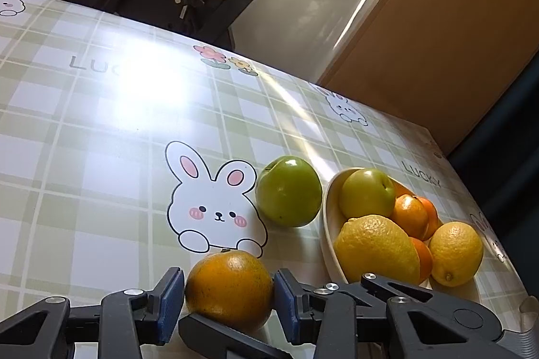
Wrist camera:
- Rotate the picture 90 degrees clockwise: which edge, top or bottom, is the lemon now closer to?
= bottom
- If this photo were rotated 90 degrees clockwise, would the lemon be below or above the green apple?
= below
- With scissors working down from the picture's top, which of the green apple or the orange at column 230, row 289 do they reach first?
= the green apple
